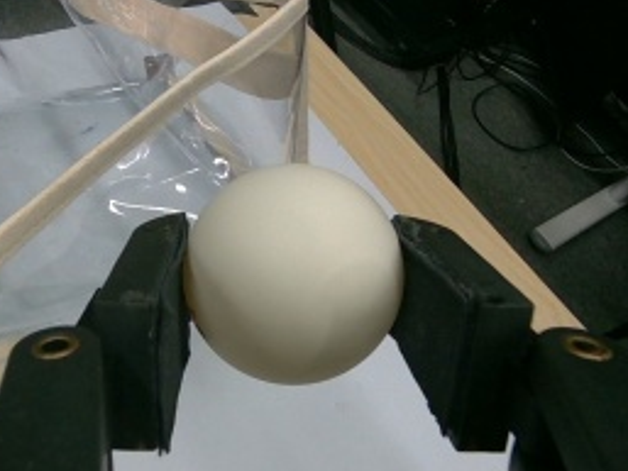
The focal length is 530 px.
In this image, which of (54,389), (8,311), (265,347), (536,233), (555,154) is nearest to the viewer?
(54,389)

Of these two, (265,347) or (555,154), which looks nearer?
(265,347)

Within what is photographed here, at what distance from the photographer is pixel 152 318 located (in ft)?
0.225

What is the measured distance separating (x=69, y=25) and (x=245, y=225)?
0.432 metres

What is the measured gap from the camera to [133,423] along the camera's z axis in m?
0.072

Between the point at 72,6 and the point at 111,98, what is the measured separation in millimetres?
125

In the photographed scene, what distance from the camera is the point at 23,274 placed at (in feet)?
1.015

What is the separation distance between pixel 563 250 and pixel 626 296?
0.588 feet

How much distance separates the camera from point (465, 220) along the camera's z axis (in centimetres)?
49.3

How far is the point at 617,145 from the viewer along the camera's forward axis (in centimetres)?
169.6

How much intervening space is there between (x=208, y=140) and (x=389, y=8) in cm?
131.3

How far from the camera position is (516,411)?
0.077 meters

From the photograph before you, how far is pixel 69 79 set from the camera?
0.399 metres

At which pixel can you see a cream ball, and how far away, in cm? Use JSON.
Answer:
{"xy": [292, 272], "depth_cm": 8.2}

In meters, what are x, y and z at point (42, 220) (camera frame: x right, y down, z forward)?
(-0.083, -0.004, 0.153)

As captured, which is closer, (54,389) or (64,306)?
(54,389)

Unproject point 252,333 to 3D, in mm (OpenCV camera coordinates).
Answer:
(-10, 15, 83)

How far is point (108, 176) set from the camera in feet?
1.206
